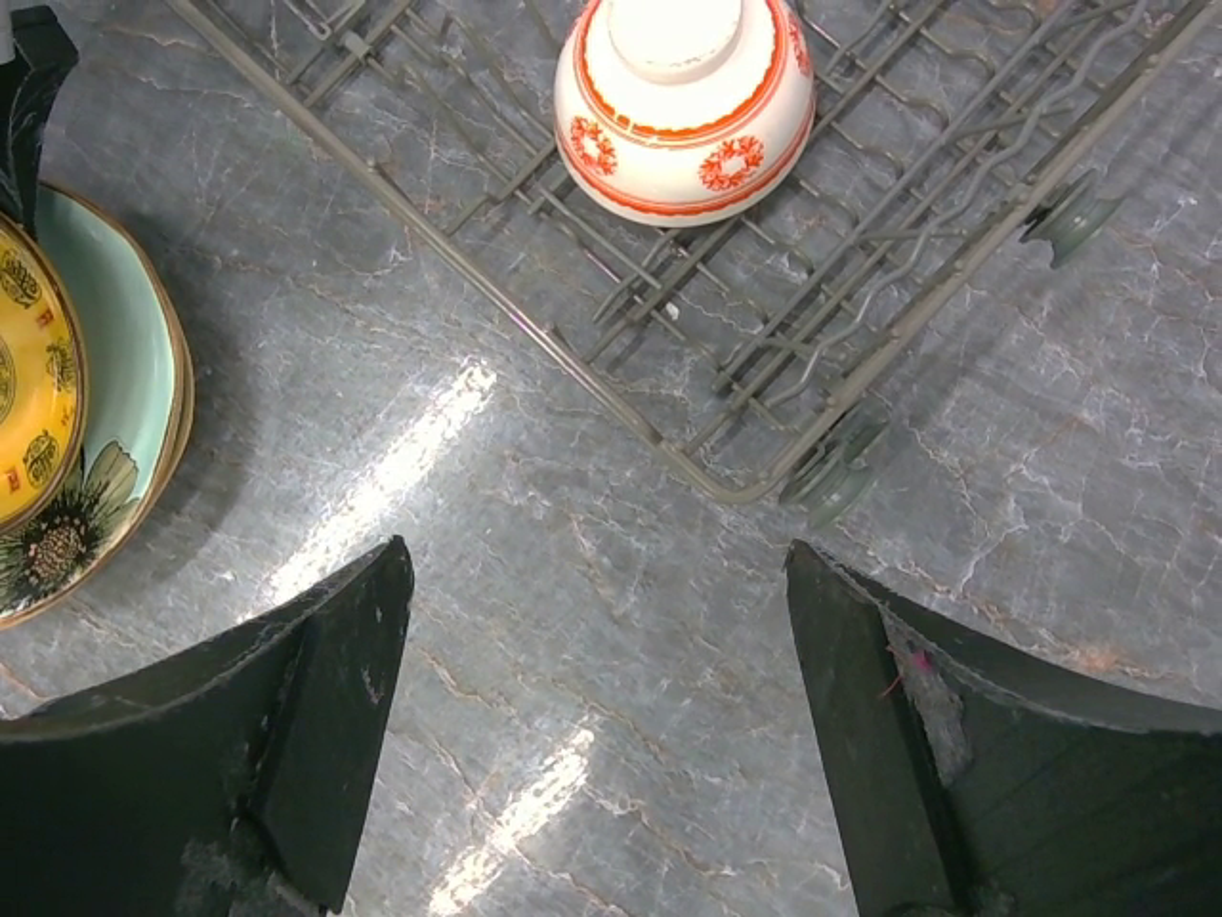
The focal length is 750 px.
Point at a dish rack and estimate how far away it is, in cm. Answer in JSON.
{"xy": [736, 339], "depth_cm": 33.1}
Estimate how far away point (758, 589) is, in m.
0.32
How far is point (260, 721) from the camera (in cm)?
8.5
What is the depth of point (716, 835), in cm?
31.6
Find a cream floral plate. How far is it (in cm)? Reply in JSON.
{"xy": [142, 383], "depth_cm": 31.9}
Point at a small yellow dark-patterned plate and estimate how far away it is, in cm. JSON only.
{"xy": [44, 402], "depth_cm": 31.7}
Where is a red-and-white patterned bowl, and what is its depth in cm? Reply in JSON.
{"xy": [684, 96], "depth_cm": 27.7}
